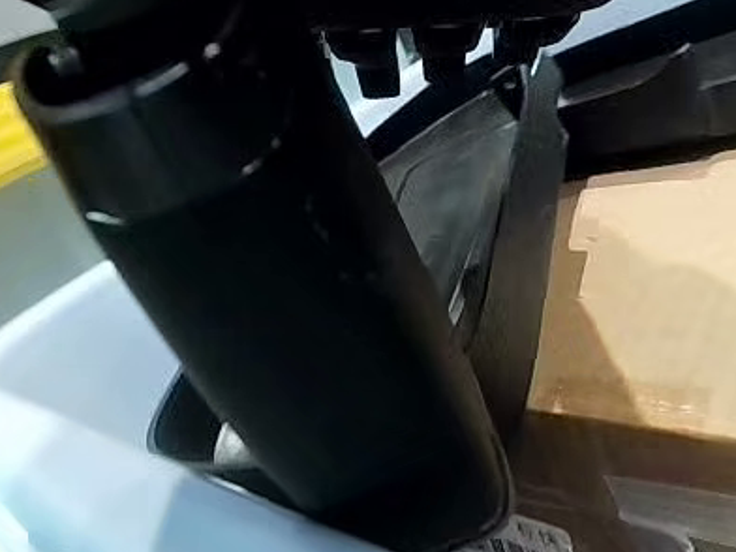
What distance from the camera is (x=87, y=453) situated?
0.398 feet

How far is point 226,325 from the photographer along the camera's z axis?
0.204ft

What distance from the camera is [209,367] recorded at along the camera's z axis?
6.7 centimetres

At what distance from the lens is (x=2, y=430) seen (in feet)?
0.470

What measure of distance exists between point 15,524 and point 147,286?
3.70 inches

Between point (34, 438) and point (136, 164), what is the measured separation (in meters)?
0.110

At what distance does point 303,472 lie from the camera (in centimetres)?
7.6

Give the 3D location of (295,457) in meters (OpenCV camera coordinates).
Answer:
(-0.009, 0.023, 0.075)

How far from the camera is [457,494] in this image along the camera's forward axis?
3.25 inches

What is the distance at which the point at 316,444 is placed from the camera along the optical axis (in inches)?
2.88

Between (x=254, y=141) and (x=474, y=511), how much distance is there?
6.3 cm

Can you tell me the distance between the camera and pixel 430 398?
0.243 ft

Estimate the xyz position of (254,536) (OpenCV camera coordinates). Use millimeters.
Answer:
(-16, 36, 83)

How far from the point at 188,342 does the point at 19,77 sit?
32mm

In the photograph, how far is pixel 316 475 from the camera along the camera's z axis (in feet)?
0.251

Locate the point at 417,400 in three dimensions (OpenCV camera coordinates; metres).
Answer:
(0.006, 0.016, 0.073)
